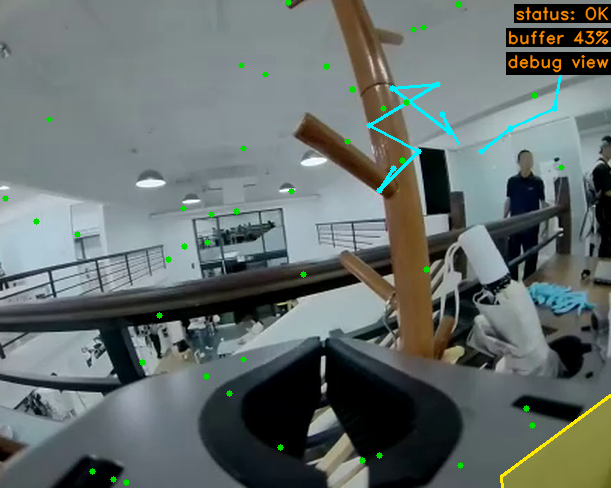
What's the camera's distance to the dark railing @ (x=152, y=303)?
about 0.40 metres
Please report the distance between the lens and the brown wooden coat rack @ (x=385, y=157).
about 0.16 metres
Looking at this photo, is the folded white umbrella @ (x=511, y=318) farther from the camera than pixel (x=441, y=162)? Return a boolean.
false
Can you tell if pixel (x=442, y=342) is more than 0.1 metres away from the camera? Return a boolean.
true
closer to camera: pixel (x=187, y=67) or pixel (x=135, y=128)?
pixel (x=187, y=67)
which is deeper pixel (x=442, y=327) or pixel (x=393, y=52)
pixel (x=393, y=52)
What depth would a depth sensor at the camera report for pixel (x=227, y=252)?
about 6.73 metres
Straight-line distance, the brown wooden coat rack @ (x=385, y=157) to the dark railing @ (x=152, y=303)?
about 0.50 metres
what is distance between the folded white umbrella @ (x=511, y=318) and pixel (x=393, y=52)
about 4.23 metres
